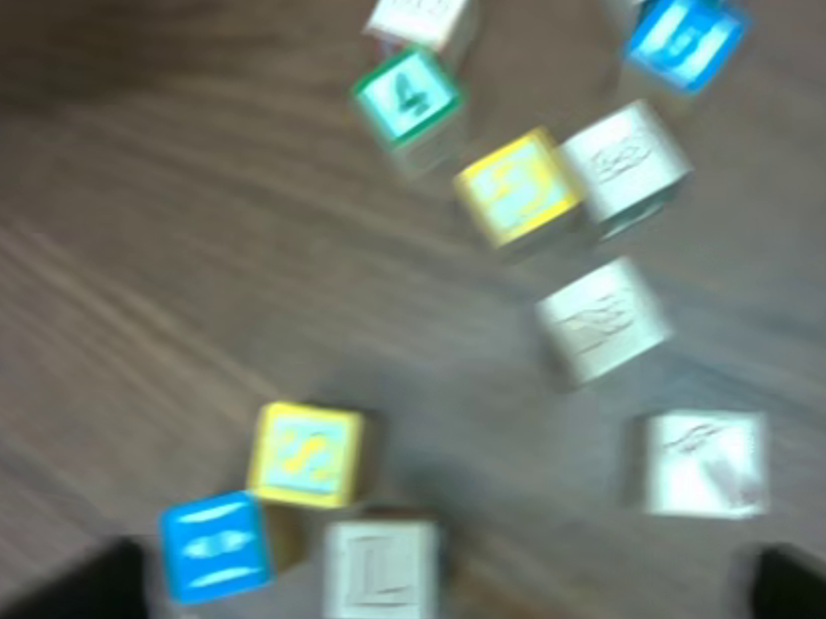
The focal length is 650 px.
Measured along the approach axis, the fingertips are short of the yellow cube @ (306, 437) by 10.4cm.
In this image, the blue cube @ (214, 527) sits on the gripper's left.
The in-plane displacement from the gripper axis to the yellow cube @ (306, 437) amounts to 5.1cm to the left and 4.5cm down.
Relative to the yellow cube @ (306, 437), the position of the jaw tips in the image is lower.
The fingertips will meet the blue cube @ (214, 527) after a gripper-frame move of 8.0cm to the left, 7.0cm down and 8.9cm forward.
